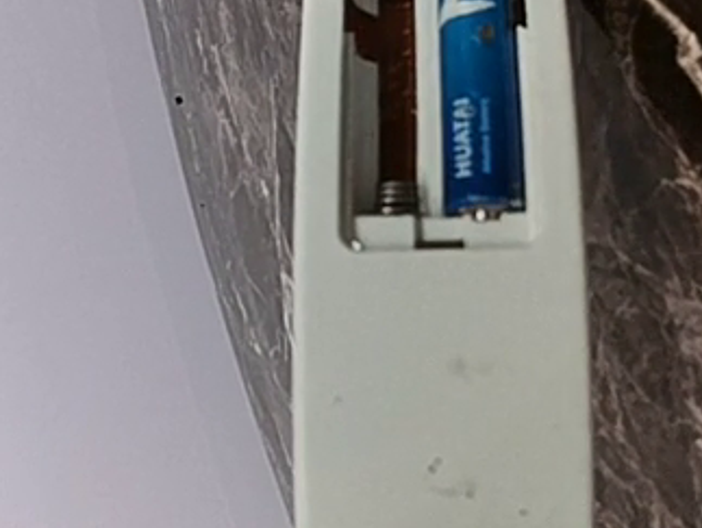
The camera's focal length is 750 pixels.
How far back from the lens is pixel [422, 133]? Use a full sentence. The estimated depth of pixel [422, 133] from the camera is 9.4 cm.
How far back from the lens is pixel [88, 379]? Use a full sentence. The estimated depth of pixel [88, 379] from the camera is 53.0 cm.
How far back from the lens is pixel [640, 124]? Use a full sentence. The estimated depth of pixel [640, 124] from the camera is 10.3 cm.
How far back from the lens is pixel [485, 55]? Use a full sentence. The estimated depth of pixel [485, 55] from the camera is 9.2 cm.
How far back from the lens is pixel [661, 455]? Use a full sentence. The estimated depth of pixel [661, 455] from the camera is 11.8 cm.
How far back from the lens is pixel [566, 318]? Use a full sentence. The estimated depth of pixel [566, 318] from the camera is 8.3 cm.
